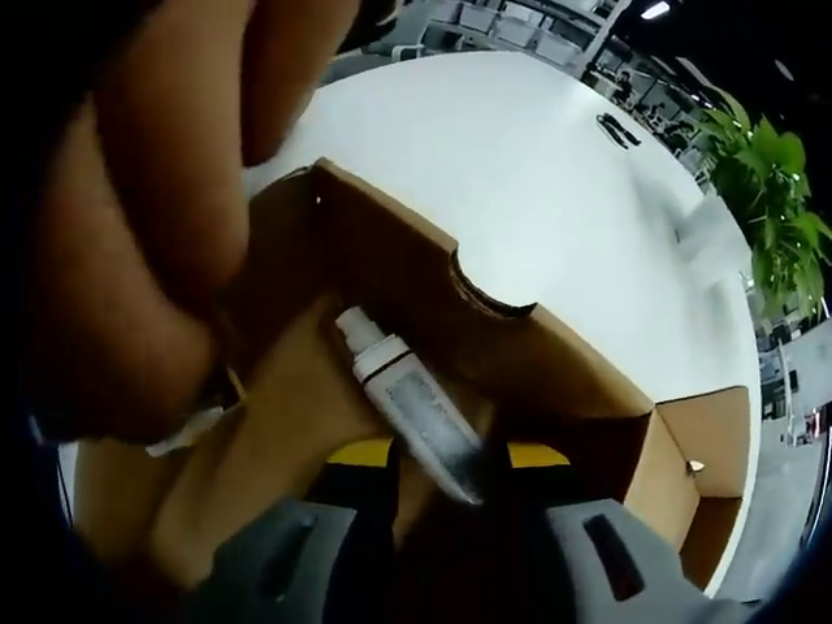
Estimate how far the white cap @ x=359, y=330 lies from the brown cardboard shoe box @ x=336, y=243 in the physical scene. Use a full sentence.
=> The 3D distance between the brown cardboard shoe box @ x=336, y=243 and the white cap @ x=359, y=330 comes to 4.0 cm.
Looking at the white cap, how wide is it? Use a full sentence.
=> The breadth of the white cap is about 1.4 cm.
